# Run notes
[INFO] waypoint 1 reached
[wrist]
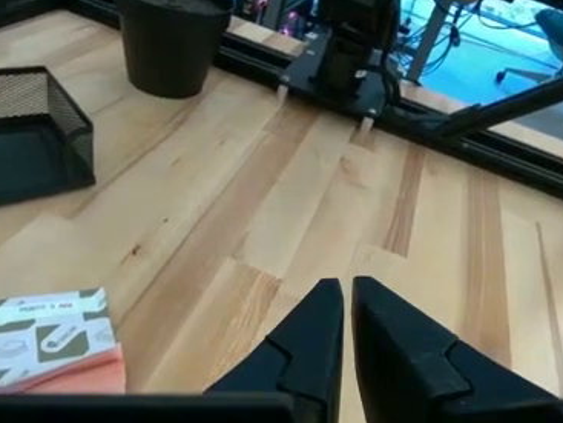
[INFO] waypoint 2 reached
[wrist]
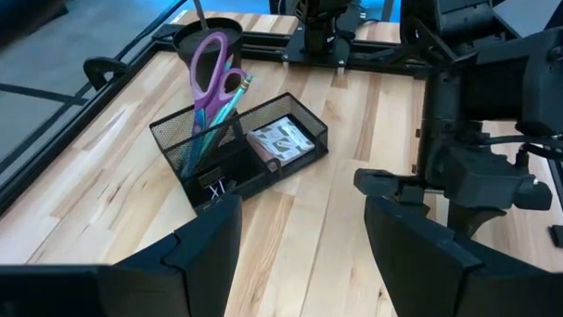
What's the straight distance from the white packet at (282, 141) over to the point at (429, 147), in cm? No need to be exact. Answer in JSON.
{"result_cm": 20}
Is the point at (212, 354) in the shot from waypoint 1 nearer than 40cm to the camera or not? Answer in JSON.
{"result": true}
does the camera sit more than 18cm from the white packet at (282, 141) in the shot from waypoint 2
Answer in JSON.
{"result": true}
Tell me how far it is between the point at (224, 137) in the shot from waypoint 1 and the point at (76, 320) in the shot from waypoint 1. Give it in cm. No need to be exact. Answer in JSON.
{"result_cm": 26}
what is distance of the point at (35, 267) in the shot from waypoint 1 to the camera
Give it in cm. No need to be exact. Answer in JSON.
{"result_cm": 32}
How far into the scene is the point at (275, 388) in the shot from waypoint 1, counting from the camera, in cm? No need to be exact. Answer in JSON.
{"result_cm": 6}
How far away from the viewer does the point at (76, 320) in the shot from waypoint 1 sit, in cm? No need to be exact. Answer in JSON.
{"result_cm": 29}
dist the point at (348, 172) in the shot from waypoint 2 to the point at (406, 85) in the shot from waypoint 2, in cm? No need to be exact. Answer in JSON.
{"result_cm": 22}
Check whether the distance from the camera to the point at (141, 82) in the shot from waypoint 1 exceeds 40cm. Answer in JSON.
{"result": true}
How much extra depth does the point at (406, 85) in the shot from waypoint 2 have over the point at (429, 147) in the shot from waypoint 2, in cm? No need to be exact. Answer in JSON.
{"result_cm": 21}
